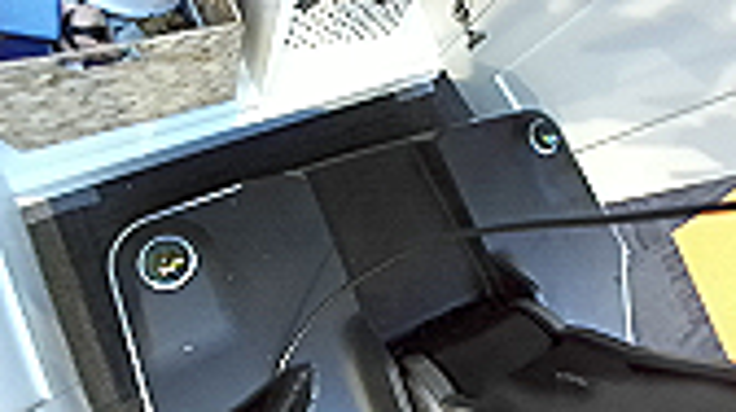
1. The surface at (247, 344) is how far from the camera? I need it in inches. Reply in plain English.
The distance from the camera to the surface at (247, 344) is 16.1 in.
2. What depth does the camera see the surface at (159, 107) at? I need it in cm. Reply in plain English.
In this image, the depth of the surface at (159, 107) is roughly 56.5 cm.
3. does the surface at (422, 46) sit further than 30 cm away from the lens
yes
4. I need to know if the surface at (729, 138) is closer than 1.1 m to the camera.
yes
